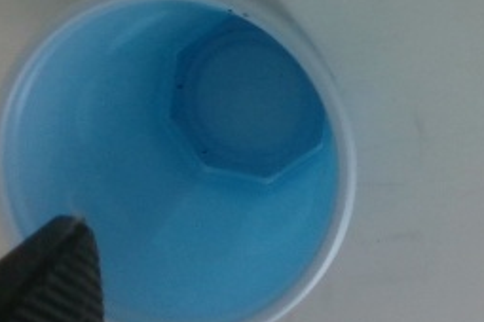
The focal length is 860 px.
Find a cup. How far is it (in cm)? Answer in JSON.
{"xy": [171, 158], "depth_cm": 23.7}
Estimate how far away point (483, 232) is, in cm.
23.9
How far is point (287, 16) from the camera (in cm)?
24.1
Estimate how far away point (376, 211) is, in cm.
24.3
